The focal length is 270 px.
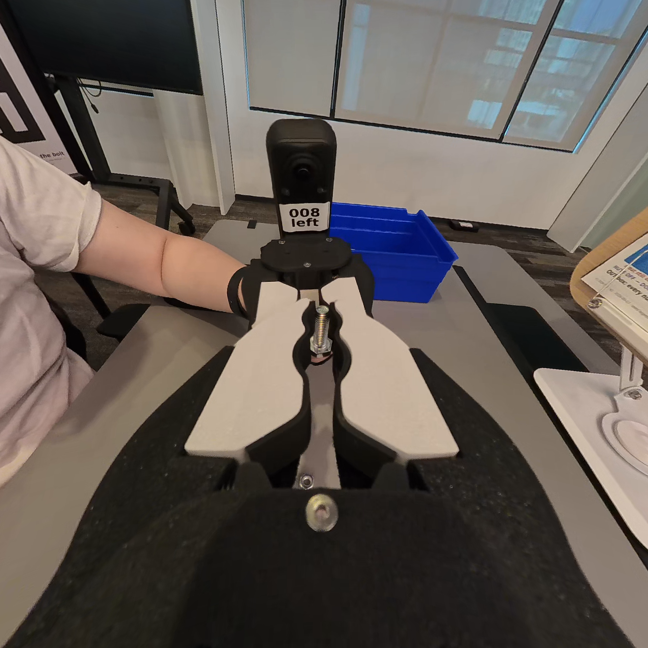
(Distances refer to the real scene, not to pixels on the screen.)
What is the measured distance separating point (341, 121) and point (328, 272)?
2.73m

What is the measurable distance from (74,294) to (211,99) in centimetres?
165.1

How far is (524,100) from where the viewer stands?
2286mm

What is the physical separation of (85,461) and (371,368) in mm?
327

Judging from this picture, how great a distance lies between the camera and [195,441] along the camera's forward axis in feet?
0.21

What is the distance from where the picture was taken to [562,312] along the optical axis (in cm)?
53.1

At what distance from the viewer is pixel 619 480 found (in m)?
0.29

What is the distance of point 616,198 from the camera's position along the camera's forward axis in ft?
7.72

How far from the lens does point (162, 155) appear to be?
97.66 inches

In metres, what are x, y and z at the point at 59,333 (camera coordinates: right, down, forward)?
(-0.332, 0.012, 0.341)

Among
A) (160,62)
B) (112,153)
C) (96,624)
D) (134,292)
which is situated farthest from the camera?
(112,153)

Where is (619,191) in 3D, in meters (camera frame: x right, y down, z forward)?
(2.511, -1.130, 2.313)

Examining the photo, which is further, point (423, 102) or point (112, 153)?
point (112, 153)

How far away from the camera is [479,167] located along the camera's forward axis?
256.3 centimetres

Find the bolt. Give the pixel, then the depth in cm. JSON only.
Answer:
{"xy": [321, 329], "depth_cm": 13.7}

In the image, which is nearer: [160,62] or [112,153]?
[160,62]

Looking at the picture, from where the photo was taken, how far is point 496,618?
0.125 feet

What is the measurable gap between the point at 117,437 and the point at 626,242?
597 mm
